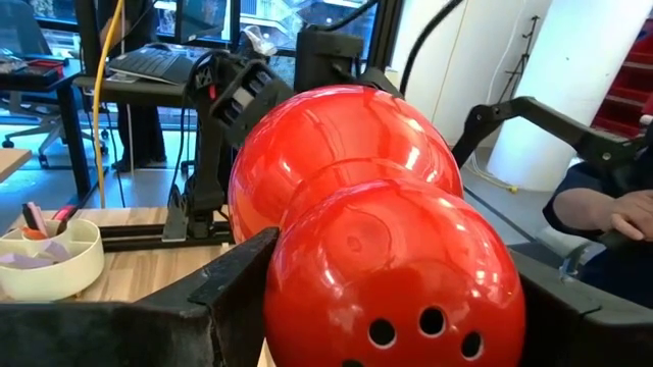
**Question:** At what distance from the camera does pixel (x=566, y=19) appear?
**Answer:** Roughly 8.6 feet

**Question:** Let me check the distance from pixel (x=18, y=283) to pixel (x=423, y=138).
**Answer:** Roughly 2.2 feet

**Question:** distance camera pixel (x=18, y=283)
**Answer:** Roughly 1.7 feet

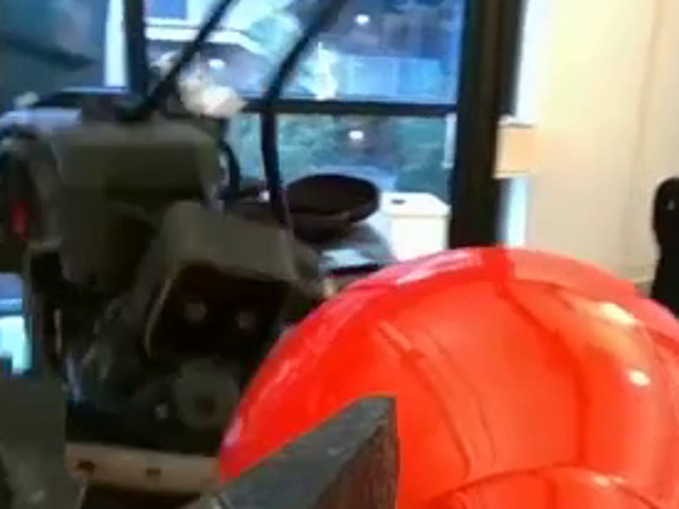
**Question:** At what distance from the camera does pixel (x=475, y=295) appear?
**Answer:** Roughly 0.4 feet

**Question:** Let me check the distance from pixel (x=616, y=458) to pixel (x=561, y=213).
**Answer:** Roughly 11.0 feet

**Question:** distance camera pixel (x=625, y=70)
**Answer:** Roughly 10.5 feet

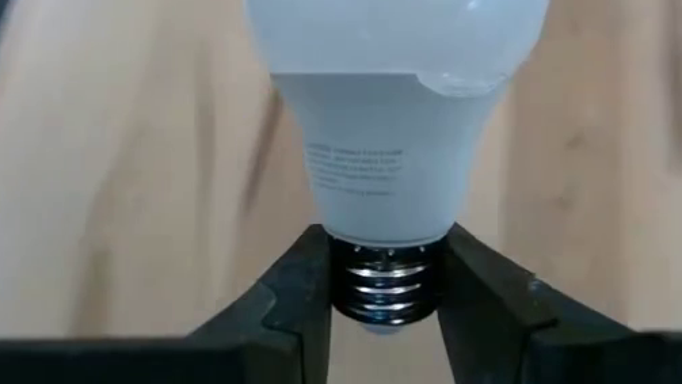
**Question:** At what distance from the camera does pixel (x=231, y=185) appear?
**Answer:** Roughly 0.5 feet

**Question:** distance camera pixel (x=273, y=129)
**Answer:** Roughly 0.5 feet

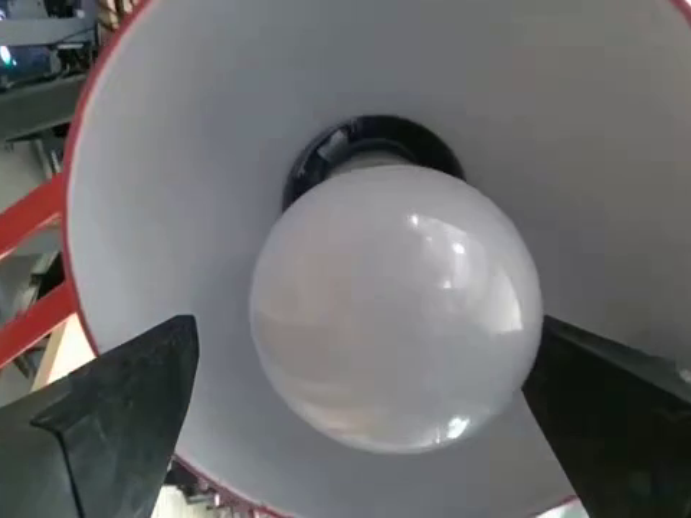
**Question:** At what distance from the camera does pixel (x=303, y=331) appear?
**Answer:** Roughly 0.3 feet

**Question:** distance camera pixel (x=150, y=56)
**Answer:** Roughly 0.3 feet

